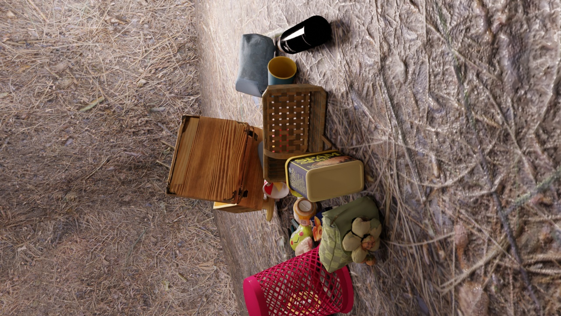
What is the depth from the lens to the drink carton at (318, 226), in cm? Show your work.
Opposite edges: (332, 206), (314, 241)
Real size parallel to the image plane ~ 9.8 cm
Apparent size = sqrt((332 - 314)**2 + (241 - 206)**2) = 39 px
Focal length ~ 400 px
Distance from the camera = focal length * real size / apparent size = 400 * 9.8 / 39 = 100.5 cm
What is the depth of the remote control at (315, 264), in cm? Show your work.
Opposite edges: (309, 251), (319, 282)
Real size parallel to the image plane ~ 9.3 cm
Apparent size = sqrt((319 - 309)**2 + (282 - 251)**2) = 33 px
Distance from the camera = focal length * real size / apparent size = 400 * 9.3 / 33 = 112.7 cm
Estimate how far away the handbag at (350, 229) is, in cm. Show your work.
Opposite edges: (359, 197), (359, 263)
Real size parallel to the image plane ~ 13.2 cm
Apparent size = 263 - 197 = 66 px
Distance from the camera = focal length * real size / apparent size = 400 * 13.2 / 66 = 80.0 cm
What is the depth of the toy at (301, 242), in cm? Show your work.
Opposite edges: (300, 224), (300, 254)
Real size parallel to the image plane ~ 8.6 cm
Apparent size = 254 - 224 = 30 px
Distance from the camera = focal length * real size / apparent size = 400 * 8.6 / 30 = 114.7 cm
